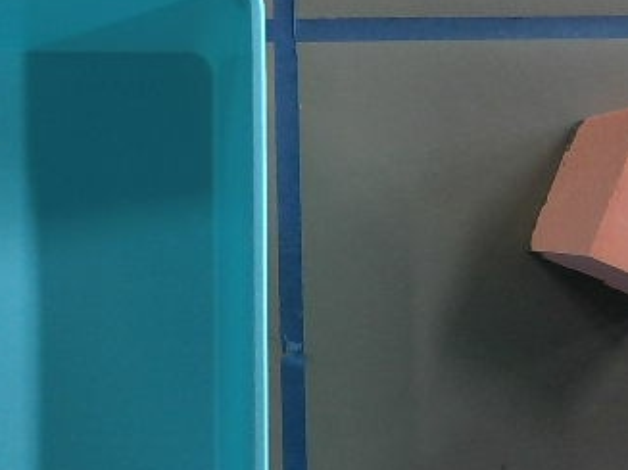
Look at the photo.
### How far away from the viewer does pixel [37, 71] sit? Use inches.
14.2in

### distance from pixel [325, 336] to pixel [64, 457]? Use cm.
12.0cm

